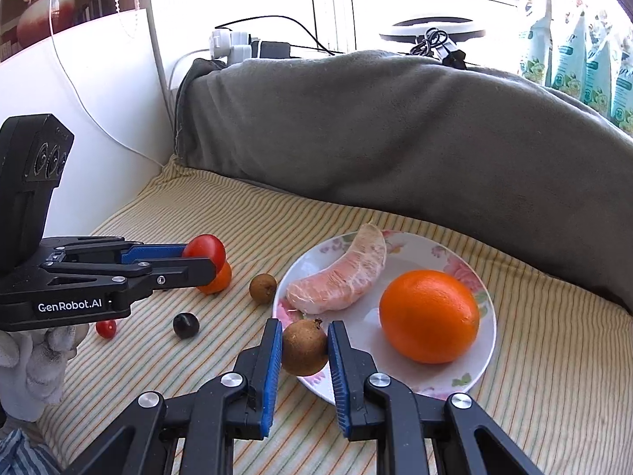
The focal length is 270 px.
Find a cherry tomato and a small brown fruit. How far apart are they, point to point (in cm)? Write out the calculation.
Cherry tomato: at (105, 329), depth ≈ 22.0 cm
Small brown fruit: at (264, 286), depth ≈ 24.2 cm
Offset in the image plane ≈ 17.5 cm
Depth offset = 24.2 - 22.0 = 2.2 cm
Straight-line distance = √(offset in the image plane² + depth offset²) = √(17.5² + 2.2²) = 17.6 cm
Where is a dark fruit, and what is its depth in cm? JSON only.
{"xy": [185, 323], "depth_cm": 22.0}
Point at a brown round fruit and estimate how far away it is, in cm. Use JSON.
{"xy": [305, 346], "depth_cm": 11.2}
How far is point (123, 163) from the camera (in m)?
0.412
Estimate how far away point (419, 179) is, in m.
0.267
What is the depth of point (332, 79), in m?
0.232
